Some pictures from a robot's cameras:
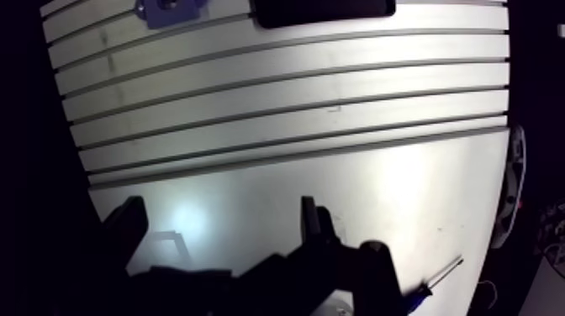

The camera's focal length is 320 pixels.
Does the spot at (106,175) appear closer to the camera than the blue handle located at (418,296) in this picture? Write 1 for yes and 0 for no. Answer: 1
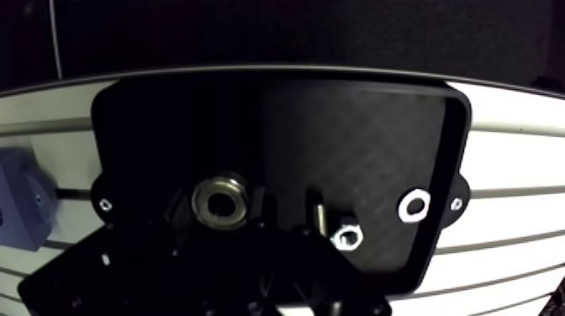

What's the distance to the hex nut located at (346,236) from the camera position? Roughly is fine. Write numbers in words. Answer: nineteen centimetres
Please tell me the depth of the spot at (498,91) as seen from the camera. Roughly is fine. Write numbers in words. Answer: sixteen centimetres
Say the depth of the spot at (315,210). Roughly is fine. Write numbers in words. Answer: eighteen centimetres
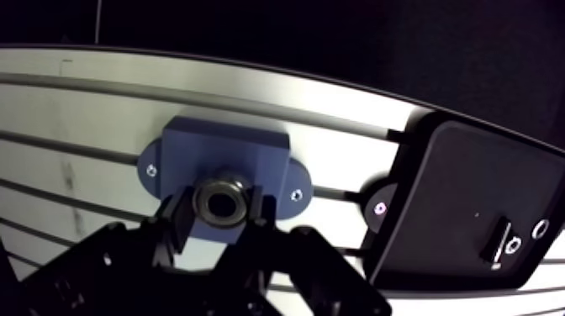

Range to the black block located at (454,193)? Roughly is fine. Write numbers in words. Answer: twenty-two centimetres
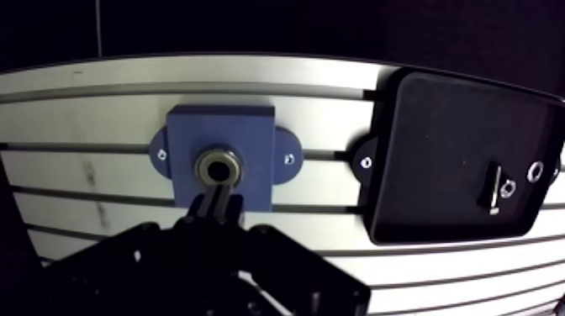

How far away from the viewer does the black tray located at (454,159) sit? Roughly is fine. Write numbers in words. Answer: twenty-five centimetres
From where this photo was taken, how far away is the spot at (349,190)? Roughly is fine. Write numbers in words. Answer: twenty-six centimetres
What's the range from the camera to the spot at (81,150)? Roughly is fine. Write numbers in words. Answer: twenty-five centimetres
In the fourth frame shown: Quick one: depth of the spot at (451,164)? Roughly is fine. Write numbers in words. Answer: twenty-five centimetres
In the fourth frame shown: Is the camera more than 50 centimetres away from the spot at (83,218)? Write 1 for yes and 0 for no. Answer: 0
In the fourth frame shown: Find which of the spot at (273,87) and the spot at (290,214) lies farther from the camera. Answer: the spot at (290,214)
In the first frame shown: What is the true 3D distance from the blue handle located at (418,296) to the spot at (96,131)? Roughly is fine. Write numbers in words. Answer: seventy-three centimetres
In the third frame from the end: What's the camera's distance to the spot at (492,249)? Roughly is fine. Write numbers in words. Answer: twenty-two centimetres
